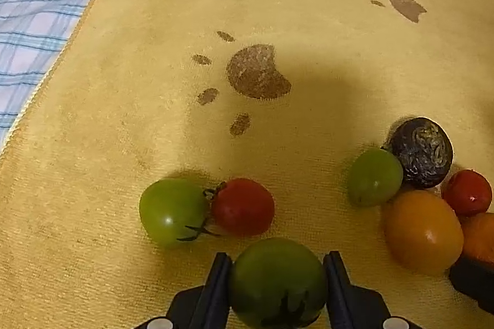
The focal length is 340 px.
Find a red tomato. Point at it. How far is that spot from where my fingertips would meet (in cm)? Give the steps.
Where the fingertips would meet: pixel (277, 264), depth ≈ 13.1 cm
Red tomato: pixel (242, 206), depth ≈ 14.1 cm
Ahead = object depth − fingertip depth = 14.1 − 13.1 = 1.0 cm
Right of the fingertips ≈ -1.4 cm
Down from the fingertips ≈ -2.2 cm
Straight-line distance = √(ahead² + right² + down²) = √(1.0² + (-1.4)² + (-2.2)²) = 2.8 cm
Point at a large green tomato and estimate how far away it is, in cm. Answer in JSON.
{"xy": [278, 288], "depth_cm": 10.2}
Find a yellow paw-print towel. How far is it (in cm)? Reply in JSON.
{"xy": [337, 42], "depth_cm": 22.2}
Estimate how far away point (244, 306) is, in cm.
10.4
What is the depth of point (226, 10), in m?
0.217
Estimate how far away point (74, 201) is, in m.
0.143
